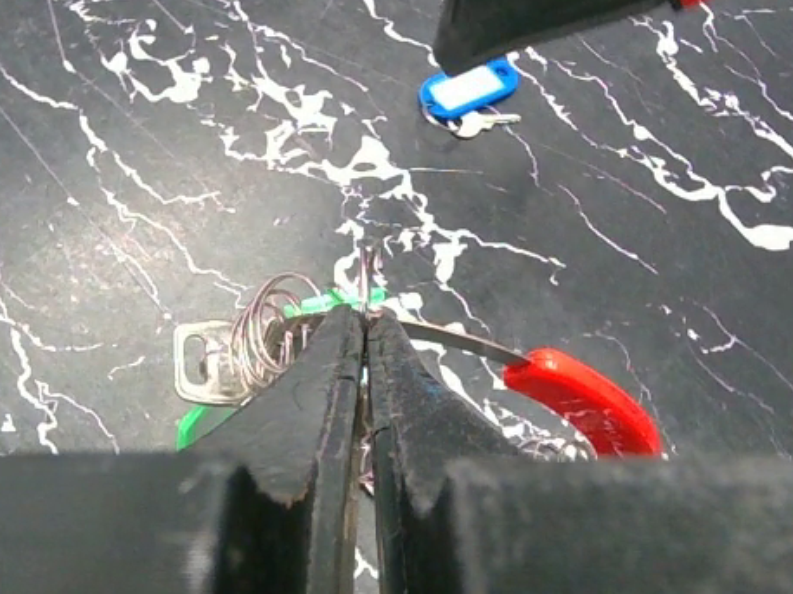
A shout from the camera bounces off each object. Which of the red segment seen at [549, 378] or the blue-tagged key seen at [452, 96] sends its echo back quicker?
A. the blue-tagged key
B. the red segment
B
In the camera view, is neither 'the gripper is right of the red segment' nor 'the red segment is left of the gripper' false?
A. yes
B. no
B
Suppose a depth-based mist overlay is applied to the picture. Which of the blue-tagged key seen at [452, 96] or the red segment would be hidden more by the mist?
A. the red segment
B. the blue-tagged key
B
